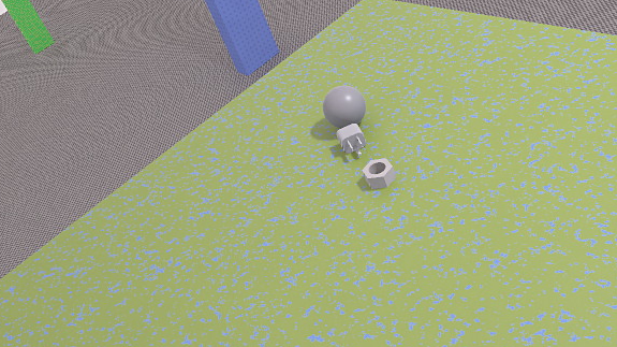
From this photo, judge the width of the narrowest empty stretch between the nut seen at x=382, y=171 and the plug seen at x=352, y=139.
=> 3 centimetres
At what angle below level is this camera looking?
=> 37 deg
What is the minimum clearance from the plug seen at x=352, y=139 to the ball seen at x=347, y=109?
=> 1 centimetre
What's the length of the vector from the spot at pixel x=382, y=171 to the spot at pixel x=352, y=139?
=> 6 centimetres
